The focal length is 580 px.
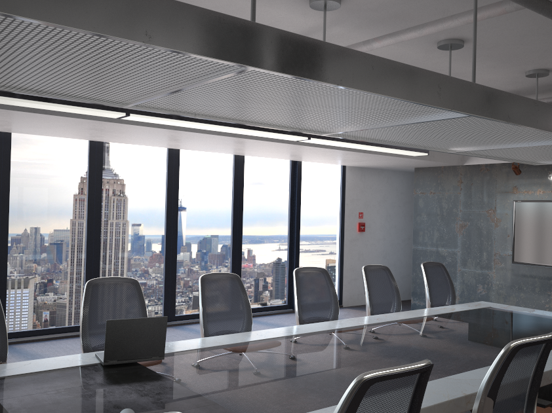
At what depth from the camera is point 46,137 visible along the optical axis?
7.35 m

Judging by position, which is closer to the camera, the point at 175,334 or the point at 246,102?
the point at 246,102

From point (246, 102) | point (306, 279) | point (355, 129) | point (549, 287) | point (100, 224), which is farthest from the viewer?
point (549, 287)

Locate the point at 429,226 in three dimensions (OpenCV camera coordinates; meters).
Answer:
(2.66, 0.35, 10.04)

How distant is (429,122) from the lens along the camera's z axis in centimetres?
391

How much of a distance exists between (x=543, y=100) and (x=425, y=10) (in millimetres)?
3253

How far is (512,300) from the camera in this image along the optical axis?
8.80m

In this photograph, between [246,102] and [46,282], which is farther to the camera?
[46,282]

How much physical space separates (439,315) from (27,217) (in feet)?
16.5

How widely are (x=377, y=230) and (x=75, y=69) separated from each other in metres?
8.90

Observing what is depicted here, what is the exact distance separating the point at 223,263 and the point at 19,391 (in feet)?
20.0

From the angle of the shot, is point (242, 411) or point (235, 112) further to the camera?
point (235, 112)

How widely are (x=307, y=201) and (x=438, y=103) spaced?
6759mm

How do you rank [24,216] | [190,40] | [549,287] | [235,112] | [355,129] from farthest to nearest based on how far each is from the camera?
[549,287], [24,216], [355,129], [235,112], [190,40]

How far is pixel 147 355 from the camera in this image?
11.6 feet

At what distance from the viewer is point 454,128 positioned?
414 cm

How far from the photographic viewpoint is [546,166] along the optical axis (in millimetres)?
8444

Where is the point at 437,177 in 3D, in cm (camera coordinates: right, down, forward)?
(277, -49, 994)

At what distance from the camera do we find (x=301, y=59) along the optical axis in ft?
8.61

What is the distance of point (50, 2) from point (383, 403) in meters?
1.84

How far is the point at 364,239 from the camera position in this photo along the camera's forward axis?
10797 millimetres

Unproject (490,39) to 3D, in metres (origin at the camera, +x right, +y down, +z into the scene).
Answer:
(2.00, -1.56, 5.41)

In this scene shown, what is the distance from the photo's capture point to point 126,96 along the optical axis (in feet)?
10.8
